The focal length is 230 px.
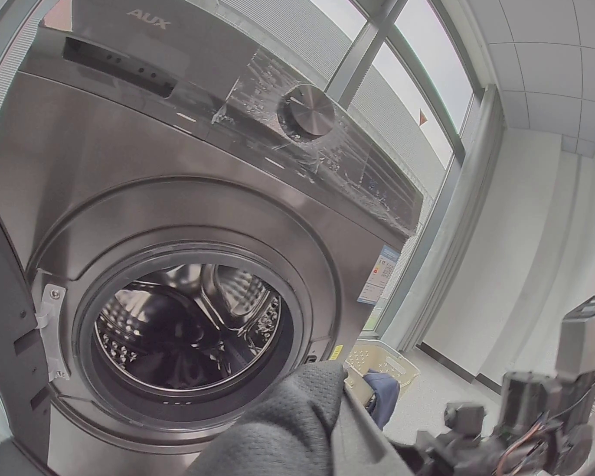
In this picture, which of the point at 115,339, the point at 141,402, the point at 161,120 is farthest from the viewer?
the point at 115,339

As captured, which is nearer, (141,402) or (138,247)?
(138,247)

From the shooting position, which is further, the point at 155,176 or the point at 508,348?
the point at 508,348

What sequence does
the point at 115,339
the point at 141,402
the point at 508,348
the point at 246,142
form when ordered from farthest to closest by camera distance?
1. the point at 508,348
2. the point at 115,339
3. the point at 141,402
4. the point at 246,142

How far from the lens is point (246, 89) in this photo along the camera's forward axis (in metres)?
0.193

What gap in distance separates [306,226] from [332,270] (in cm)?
8.6

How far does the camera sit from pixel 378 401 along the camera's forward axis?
0.498 meters

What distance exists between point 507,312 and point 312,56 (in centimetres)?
254.5

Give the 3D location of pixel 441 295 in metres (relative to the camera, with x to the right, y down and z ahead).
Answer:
(1.401, 0.542, 1.890)

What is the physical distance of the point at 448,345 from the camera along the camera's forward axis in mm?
1817

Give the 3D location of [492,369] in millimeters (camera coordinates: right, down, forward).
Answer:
(1965, 1294, 1539)

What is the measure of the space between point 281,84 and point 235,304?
0.537 meters

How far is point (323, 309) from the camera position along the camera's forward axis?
0.344 metres

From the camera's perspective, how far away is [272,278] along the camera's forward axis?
27.7 centimetres

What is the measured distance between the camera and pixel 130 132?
163 mm

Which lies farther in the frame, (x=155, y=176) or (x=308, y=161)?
(x=308, y=161)

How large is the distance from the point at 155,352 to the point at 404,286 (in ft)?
6.356

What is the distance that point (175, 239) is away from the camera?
0.708ft

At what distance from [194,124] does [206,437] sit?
474 millimetres

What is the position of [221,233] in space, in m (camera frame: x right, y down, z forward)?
(-0.082, -0.005, 0.239)

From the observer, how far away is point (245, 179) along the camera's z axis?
0.740 ft

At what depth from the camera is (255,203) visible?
9.56 inches

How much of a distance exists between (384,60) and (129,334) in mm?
1754
